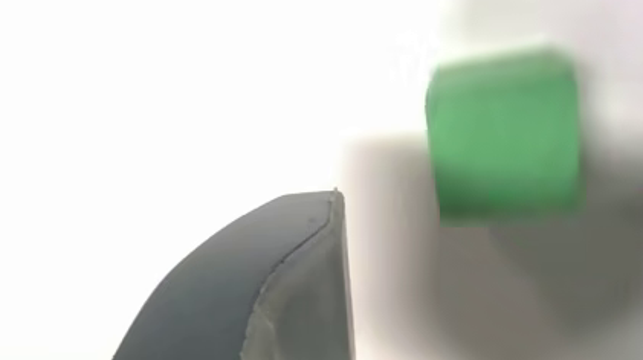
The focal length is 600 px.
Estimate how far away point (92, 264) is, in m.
0.260
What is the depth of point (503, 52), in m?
0.189
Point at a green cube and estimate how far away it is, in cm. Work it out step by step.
Position in the image: (506, 136)
Endpoints: (428, 137), (580, 124)
Size in the image = √((580 - 428)² + (137 - 124)²) = 153 px
Real size ≈ 4.0 cm
Depth = focal length · real size / size in the image = 600 · 4.0 / 153 = 15.7 cm
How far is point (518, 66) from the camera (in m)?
0.175
